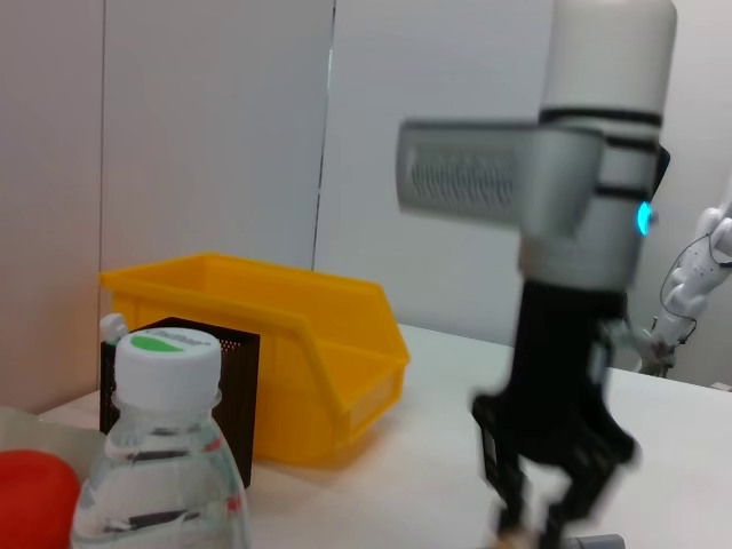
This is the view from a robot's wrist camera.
- camera distance the trash can at <287, 342> minus the bottle at <160, 456> (cm): 27.3
- further back: the spot at pixel <673, 204> or the spot at pixel <337, 157>: spot at pixel <673, 204>
- the spot at pixel <368, 466> z-depth (cm): 53.4
- camera range to the spot at pixel <182, 324> (cm): 48.3
